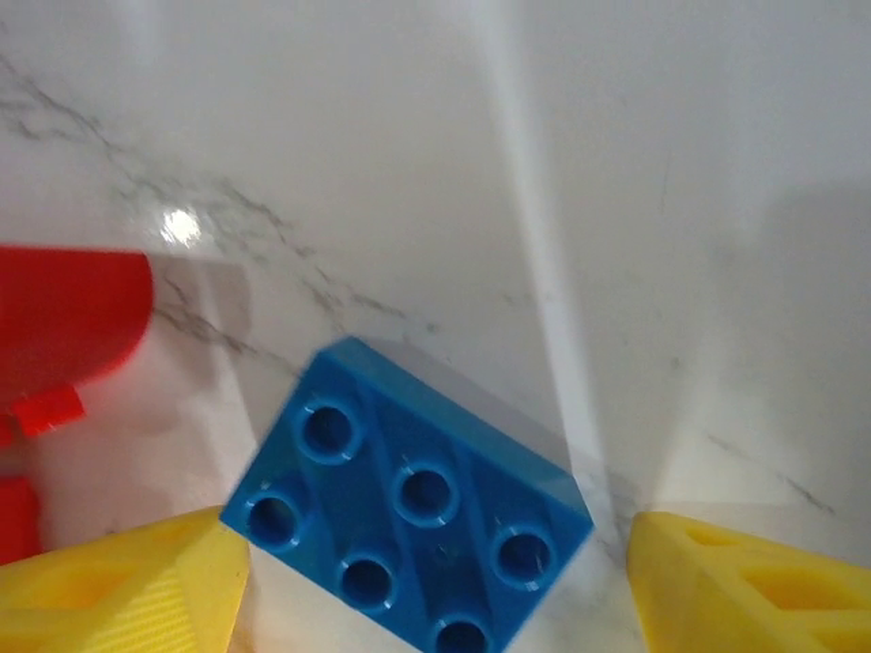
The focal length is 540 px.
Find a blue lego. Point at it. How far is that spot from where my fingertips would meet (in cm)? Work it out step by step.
Where the fingertips would meet: pixel (438, 537), depth ≈ 9.3 cm
Blue lego: pixel (440, 527), depth ≈ 7.6 cm
Ahead = object depth - fingertip depth = 7.6 - 9.3 = -1.7 cm
Right of the fingertips ≈ 0.0 cm
Down from the fingertips ≈ -0.8 cm
Straight-line distance = sqrt(ahead^2 + right^2 + down^2) = sqrt((-1.7)^2 + 0.0^2 + (-0.8)^2) = 1.9 cm
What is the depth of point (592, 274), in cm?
9.0
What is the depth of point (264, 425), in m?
0.099
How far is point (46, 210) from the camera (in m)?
0.098
